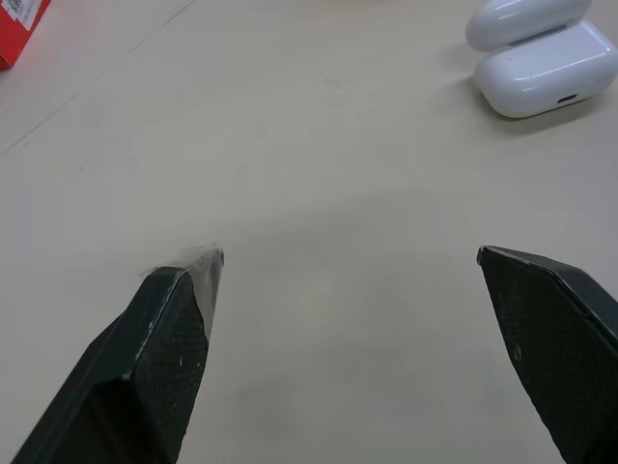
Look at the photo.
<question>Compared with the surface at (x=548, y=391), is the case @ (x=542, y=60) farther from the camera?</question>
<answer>yep</answer>
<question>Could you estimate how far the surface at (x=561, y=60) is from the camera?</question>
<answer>Roughly 14.0 centimetres.</answer>
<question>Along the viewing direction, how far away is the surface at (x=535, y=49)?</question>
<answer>Somewhere near 14.4 centimetres.</answer>
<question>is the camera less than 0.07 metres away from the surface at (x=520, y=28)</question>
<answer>nope</answer>
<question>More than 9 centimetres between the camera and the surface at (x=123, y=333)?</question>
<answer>nope</answer>
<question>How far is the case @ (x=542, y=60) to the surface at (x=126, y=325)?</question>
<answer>approx 16.4 centimetres</answer>
